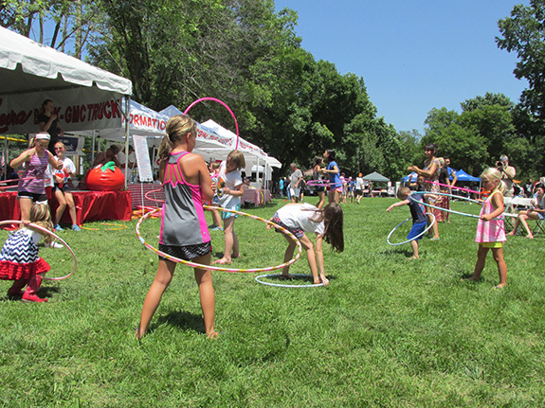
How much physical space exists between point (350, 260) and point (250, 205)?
13.7 meters

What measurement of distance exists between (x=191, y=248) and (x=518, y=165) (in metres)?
60.7

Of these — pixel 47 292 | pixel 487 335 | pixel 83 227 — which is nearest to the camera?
pixel 487 335

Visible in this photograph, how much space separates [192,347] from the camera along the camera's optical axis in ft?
11.3

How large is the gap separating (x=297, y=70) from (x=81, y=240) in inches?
1015

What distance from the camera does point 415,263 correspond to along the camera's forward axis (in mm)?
7177

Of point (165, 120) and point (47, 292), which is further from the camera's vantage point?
point (165, 120)

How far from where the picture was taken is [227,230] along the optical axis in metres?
6.85

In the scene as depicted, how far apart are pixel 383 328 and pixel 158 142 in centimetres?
1725

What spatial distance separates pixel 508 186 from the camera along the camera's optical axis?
11.7 m

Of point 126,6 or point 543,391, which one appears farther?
point 126,6

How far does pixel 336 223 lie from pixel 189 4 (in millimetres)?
15876

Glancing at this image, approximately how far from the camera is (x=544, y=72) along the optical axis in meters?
36.8

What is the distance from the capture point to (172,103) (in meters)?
21.8

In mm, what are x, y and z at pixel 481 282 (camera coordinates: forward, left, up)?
(6051, -2906, -1097)

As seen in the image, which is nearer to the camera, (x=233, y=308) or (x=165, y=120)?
(x=233, y=308)

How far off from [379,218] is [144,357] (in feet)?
42.7

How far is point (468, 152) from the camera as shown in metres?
58.4

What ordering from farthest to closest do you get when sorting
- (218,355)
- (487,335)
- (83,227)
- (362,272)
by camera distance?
(83,227) → (362,272) → (487,335) → (218,355)

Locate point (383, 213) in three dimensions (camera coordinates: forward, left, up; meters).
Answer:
(17.85, -4.58, -0.39)

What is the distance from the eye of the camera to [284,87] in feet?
98.6

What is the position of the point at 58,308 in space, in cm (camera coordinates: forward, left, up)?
(427, 215, -105)

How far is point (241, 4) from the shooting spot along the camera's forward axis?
84.4 ft
